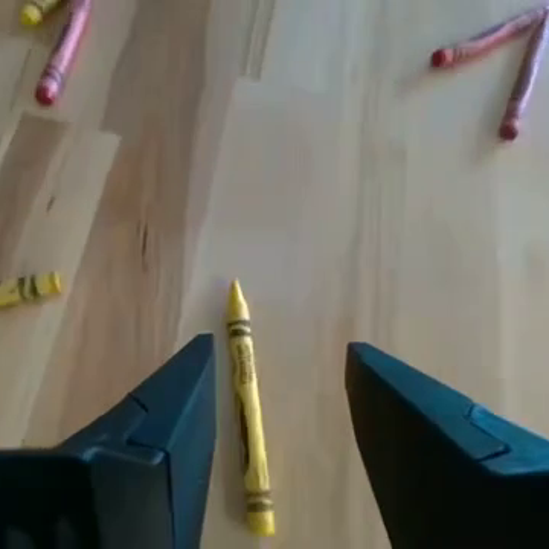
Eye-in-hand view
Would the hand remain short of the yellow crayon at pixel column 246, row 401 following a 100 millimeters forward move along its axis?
nope

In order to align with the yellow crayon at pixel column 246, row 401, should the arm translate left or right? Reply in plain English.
The answer is left.

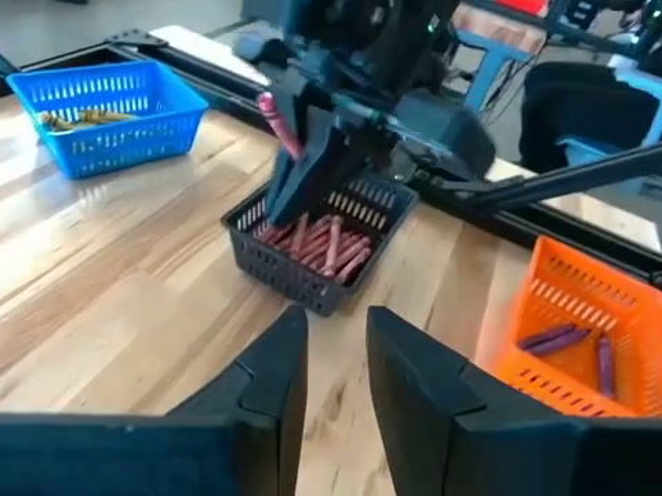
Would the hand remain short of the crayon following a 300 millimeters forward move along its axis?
nope

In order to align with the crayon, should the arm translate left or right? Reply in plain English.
The answer is left.

